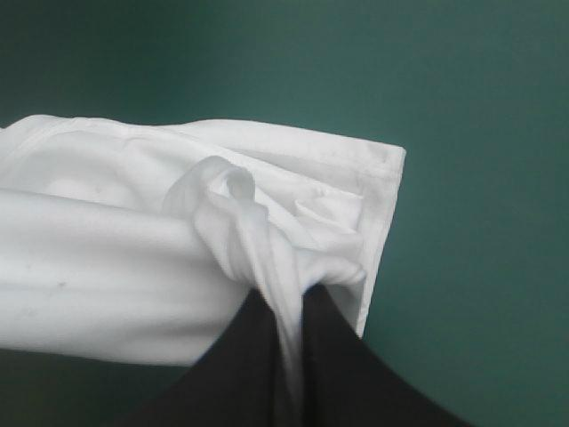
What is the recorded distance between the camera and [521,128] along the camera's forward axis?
28.2 centimetres

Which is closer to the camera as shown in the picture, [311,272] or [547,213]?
[311,272]

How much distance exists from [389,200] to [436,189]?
0.030 m

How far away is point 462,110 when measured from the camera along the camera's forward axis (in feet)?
0.944

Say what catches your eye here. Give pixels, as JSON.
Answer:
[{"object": "T-shirt", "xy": [134, 258]}]

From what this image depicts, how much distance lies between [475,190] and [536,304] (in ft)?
0.242

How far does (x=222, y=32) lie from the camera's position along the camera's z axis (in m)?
0.315

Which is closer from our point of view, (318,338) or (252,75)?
(318,338)

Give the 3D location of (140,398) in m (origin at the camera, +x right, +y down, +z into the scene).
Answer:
(-0.084, 0.120, 0.259)

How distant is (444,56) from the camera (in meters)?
0.298

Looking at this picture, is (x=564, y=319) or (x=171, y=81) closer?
(x=564, y=319)

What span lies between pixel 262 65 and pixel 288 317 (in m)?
0.236

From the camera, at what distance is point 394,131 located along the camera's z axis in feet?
0.945

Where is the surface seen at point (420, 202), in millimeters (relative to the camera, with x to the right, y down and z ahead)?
(86, 6, 276)

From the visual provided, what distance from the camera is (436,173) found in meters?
0.279

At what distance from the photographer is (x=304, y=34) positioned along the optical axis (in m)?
0.309

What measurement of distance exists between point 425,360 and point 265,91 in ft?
0.645

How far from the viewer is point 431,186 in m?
0.278
